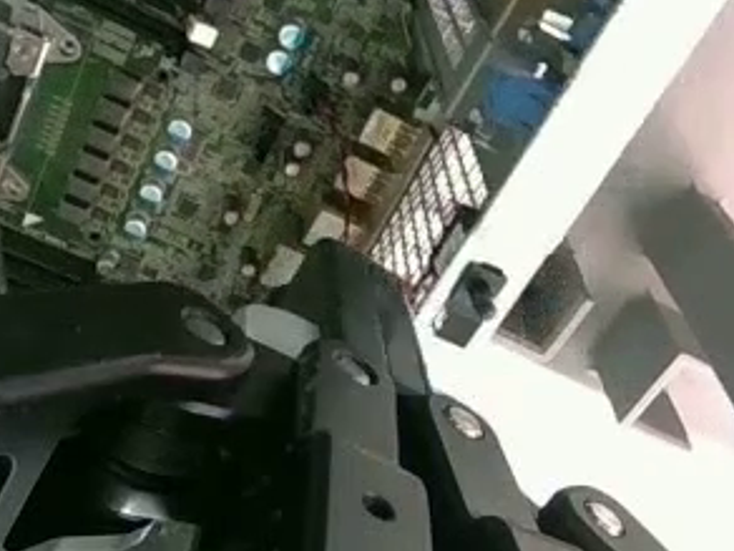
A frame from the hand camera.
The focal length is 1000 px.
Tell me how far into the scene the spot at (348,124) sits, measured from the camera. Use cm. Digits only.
34.5
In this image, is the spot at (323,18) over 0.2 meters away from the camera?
Yes.
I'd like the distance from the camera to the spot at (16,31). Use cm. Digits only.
32.5
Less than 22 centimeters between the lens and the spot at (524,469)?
No.
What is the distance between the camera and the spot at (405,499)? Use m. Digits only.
0.094
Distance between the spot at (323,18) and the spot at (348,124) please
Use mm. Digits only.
36
